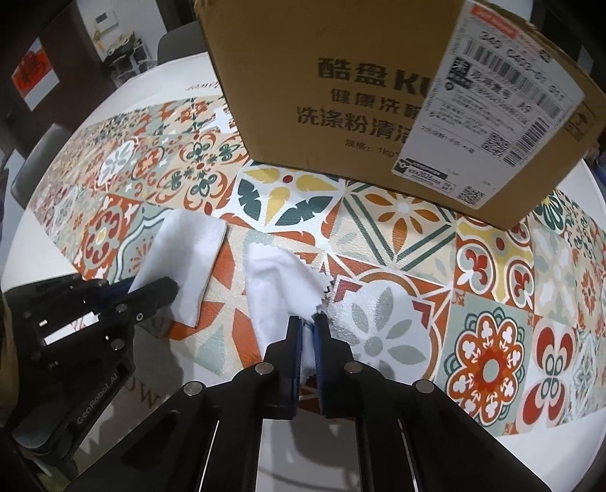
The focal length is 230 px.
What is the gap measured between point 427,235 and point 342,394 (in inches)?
4.79

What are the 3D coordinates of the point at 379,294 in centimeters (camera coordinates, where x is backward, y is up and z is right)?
(-13.5, -2.0, 4.4)

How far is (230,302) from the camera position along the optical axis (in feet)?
0.459

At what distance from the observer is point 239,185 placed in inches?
6.91

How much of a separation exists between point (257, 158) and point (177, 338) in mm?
149

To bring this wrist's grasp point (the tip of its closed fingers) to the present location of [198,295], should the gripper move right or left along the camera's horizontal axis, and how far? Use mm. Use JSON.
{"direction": "left", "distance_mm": 72}

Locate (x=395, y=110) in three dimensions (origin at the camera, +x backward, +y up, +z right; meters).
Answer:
(-0.097, 0.078, 0.046)

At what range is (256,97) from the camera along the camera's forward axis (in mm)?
114

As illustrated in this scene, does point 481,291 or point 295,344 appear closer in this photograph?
point 295,344

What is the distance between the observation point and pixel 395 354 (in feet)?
0.397

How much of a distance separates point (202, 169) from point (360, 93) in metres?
0.155

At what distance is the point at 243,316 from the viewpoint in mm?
136

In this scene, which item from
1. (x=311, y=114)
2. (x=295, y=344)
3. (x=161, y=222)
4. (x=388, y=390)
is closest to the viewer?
(x=388, y=390)

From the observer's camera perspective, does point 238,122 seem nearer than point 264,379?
No

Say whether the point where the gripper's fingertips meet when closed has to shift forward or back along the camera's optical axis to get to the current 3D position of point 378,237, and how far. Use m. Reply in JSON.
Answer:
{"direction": "forward", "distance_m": 0.020}

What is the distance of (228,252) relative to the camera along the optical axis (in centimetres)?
15.3

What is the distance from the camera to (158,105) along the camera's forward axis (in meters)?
0.275

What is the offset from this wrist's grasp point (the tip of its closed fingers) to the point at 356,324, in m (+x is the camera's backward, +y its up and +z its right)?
(-0.001, 0.000, 0.028)

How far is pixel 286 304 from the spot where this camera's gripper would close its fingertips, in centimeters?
1.7

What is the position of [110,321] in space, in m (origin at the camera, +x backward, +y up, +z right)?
(-0.085, -0.031, -0.101)

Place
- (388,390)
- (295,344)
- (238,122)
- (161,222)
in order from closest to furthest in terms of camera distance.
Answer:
(388,390), (295,344), (238,122), (161,222)

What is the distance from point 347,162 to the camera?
5.87 inches

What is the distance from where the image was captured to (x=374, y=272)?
0.141 meters

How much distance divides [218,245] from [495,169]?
18.8 centimetres

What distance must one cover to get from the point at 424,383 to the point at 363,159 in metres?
0.133

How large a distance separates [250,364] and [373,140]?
0.495ft

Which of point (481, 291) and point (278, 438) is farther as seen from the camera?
point (481, 291)
